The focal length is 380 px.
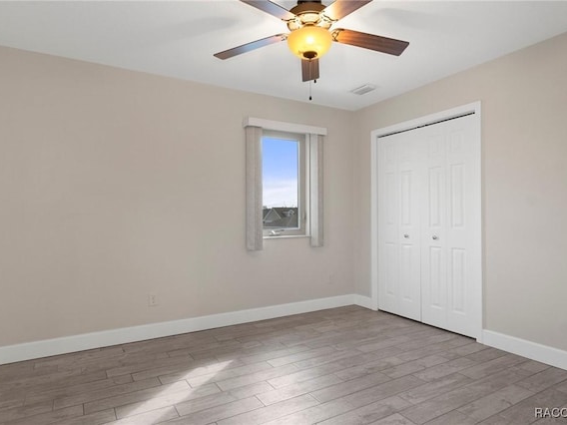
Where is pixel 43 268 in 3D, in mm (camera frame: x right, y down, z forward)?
(-2047, 481, 3233)

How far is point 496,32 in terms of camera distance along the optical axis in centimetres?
286

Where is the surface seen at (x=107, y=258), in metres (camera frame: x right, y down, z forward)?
(-1.63, 0.43, 3.49)

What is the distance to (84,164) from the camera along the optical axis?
3.41m

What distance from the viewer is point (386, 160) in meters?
4.55

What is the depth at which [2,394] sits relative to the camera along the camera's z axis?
2537 mm

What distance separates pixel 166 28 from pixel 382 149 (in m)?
2.82

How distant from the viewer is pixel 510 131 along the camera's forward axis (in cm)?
323

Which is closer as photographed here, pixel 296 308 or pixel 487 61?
pixel 487 61

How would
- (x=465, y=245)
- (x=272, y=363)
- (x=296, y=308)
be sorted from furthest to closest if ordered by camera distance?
1. (x=296, y=308)
2. (x=465, y=245)
3. (x=272, y=363)

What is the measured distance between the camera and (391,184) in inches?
176

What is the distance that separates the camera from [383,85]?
4.04 metres

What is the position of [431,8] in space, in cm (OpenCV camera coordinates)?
(101, -139, 254)

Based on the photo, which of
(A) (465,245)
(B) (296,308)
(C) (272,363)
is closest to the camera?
(C) (272,363)

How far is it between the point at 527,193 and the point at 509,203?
0.17 meters

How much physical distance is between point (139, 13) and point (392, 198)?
3.19m

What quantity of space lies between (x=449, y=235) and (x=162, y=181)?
2.95 meters

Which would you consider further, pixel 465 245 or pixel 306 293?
pixel 306 293

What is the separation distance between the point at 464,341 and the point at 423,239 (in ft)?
3.61

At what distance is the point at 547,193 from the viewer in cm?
296

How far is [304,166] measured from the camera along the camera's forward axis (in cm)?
478

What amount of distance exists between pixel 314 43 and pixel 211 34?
3.36ft

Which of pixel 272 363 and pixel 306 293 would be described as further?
pixel 306 293
